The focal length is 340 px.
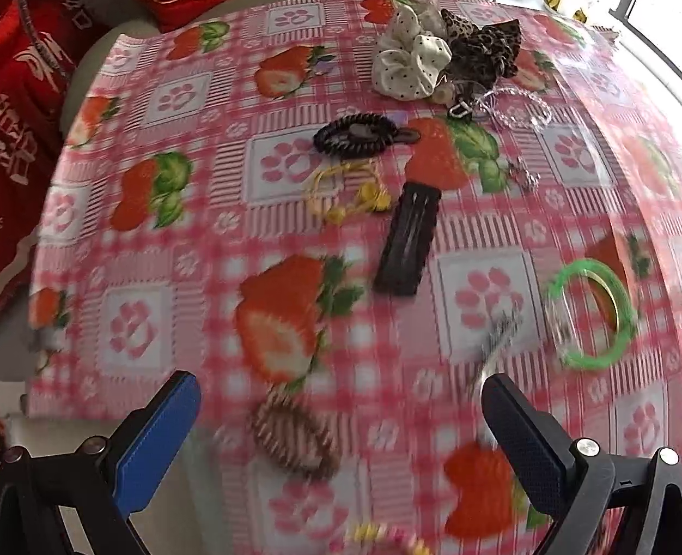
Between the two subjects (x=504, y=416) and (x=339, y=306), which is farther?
(x=339, y=306)

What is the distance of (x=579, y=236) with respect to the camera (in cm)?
21.3

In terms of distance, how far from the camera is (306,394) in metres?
0.19

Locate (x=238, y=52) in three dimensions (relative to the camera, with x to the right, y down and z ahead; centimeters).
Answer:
(-11.6, -25.7, 30.8)

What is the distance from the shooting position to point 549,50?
0.29m

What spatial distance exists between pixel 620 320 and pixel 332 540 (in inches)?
10.05

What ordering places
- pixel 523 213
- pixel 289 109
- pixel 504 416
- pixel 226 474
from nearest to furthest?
pixel 504 416 → pixel 226 474 → pixel 523 213 → pixel 289 109

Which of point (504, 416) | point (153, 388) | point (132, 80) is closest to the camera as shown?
point (504, 416)

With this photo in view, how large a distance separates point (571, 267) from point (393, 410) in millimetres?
163

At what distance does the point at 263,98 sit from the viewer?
27.5 cm

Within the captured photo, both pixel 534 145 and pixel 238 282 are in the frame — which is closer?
pixel 238 282

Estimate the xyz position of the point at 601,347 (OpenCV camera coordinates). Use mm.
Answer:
(188, 50, 186)

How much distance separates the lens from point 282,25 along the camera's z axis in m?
0.32

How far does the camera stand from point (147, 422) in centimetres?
7.7

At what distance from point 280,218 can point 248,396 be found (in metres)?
0.12

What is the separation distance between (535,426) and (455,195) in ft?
0.61

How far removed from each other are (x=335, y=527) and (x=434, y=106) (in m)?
0.33

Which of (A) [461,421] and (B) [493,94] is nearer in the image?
(A) [461,421]

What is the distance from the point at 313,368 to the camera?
19.8 cm

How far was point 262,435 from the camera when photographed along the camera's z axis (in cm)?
17.1

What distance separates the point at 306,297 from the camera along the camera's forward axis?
212 mm

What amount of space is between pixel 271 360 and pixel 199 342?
5.3cm

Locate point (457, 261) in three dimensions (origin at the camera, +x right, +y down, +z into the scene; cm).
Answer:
(7.7, -1.1, 21.3)
